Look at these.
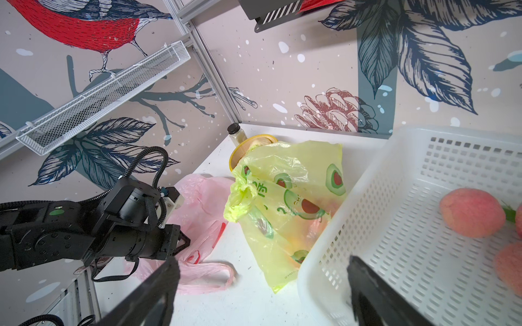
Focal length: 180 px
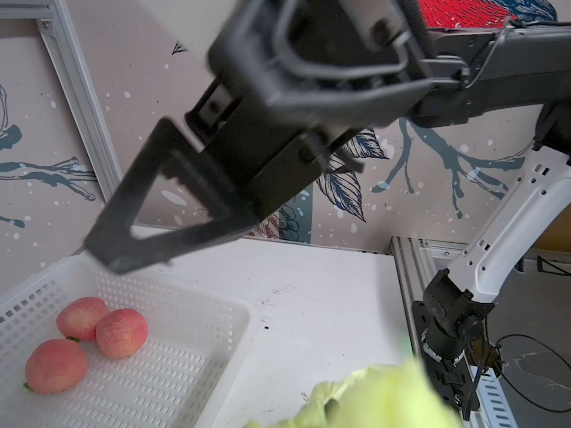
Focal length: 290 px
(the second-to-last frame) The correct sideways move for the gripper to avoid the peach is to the left.
